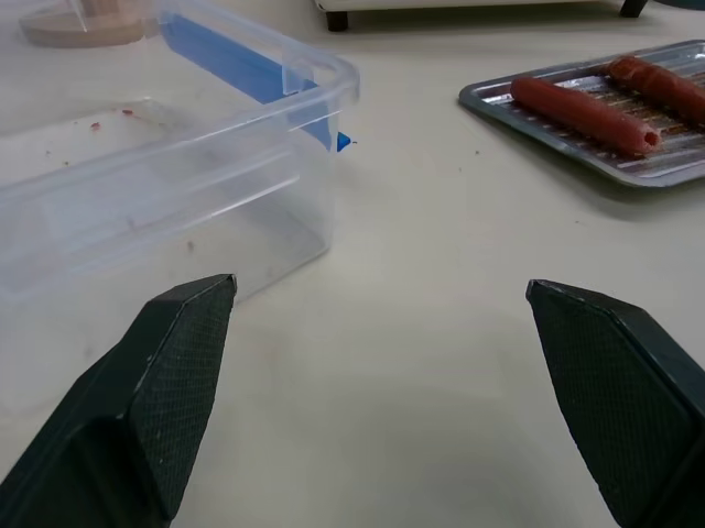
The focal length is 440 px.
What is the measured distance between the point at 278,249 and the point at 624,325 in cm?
11.1

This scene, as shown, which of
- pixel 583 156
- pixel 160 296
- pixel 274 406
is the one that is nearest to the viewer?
pixel 160 296

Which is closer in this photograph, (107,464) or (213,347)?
(107,464)

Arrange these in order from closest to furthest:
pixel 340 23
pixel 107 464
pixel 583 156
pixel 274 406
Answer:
1. pixel 107 464
2. pixel 274 406
3. pixel 583 156
4. pixel 340 23

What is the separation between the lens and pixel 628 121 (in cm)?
21.3

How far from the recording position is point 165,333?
67mm

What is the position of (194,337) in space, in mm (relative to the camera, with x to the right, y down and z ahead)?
(-27, 12, 77)

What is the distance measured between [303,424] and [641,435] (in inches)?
2.80

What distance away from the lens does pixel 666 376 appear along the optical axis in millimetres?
60

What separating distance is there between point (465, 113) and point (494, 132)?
2.7 cm

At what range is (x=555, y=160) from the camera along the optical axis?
0.714ft

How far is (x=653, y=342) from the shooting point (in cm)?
6.6

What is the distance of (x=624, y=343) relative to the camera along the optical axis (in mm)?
68

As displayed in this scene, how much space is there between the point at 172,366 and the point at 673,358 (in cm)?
7.6

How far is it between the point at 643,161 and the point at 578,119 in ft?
0.139

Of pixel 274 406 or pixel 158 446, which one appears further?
pixel 274 406

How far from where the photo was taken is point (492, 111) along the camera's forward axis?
254 mm

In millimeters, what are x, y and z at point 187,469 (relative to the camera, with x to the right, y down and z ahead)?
(-27, 34, 72)

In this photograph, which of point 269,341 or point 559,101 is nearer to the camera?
point 269,341

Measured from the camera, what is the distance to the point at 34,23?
384 mm

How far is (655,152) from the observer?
0.218 m

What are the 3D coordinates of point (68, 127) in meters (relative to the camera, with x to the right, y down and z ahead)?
(-0.152, -0.078, 0.235)

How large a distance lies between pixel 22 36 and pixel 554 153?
0.421 meters
